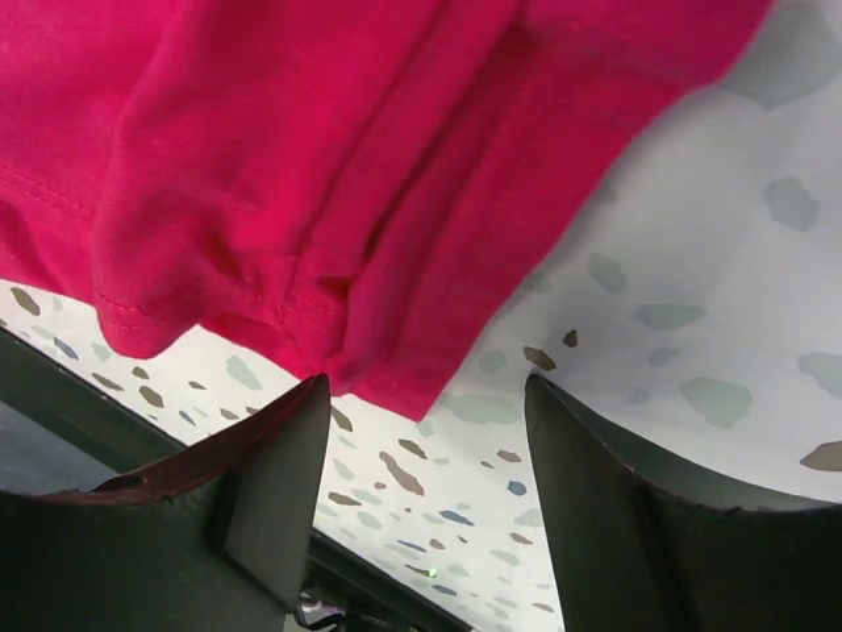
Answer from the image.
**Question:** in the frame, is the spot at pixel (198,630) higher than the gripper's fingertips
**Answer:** no

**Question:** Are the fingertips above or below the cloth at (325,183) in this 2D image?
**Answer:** below

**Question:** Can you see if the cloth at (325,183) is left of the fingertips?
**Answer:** yes

